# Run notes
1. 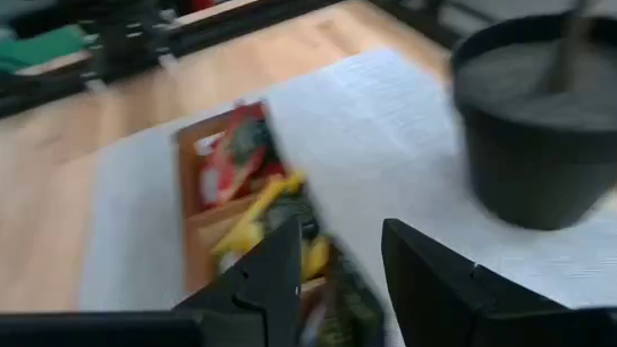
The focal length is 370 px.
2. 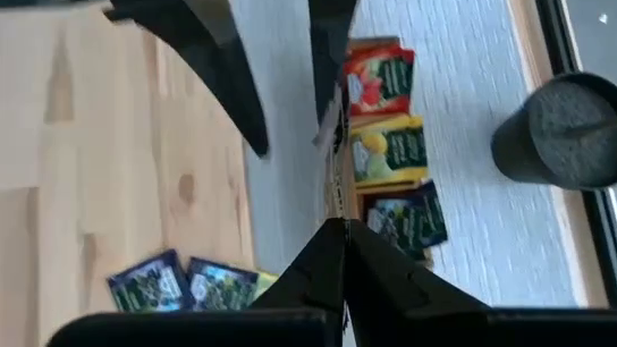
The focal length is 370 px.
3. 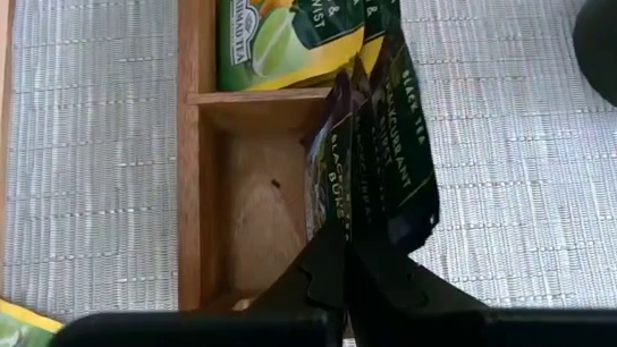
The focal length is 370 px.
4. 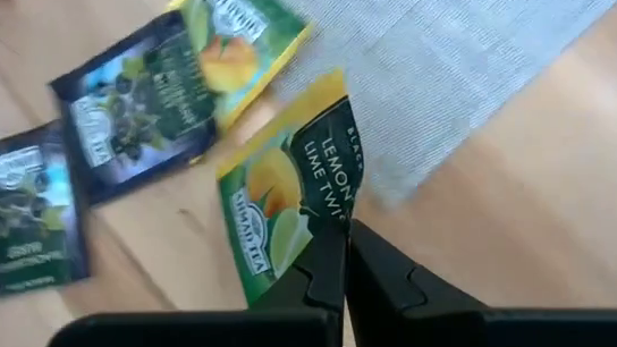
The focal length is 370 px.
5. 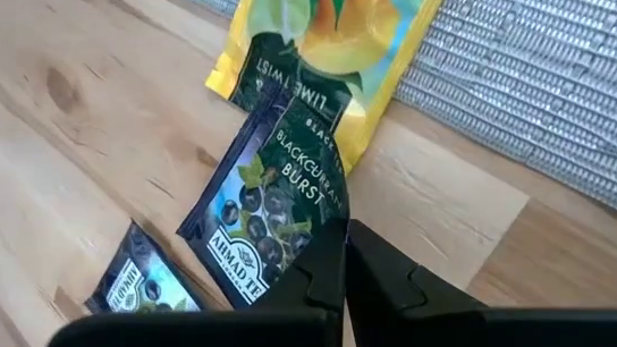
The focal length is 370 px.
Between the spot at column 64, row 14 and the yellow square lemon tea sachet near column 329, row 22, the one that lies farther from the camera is the spot at column 64, row 14.
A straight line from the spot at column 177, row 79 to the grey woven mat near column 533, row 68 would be 12.3 centimetres long.
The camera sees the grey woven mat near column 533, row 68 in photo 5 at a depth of 8.8 centimetres.
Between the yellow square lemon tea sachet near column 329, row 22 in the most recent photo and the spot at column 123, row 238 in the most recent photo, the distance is 13.1 centimetres.
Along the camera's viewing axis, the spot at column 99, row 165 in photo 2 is 40.0 centimetres out.
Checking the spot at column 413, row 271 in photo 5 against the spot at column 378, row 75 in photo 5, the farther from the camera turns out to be the spot at column 378, row 75 in photo 5.
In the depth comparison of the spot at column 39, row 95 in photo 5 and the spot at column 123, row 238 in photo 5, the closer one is the spot at column 123, row 238 in photo 5.
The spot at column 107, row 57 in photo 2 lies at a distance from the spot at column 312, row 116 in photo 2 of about 24.6 centimetres.
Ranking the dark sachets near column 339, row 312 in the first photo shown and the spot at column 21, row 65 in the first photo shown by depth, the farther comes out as the spot at column 21, row 65 in the first photo shown.
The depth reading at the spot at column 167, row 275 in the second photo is 38.2 centimetres.
